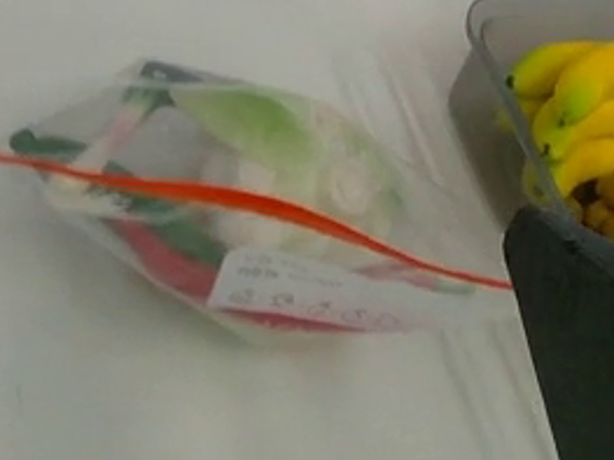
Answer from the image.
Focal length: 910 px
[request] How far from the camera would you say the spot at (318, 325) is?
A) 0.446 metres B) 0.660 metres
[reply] A
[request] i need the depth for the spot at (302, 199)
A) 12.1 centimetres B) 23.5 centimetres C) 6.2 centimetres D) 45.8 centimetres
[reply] D
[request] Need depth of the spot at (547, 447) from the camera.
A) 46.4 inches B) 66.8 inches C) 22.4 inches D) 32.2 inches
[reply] C
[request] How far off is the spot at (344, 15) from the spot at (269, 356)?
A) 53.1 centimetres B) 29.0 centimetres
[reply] B
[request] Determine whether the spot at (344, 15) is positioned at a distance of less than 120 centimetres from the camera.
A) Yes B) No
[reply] A
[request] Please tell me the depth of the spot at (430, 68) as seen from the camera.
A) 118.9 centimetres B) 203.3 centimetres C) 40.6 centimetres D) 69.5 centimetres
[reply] D
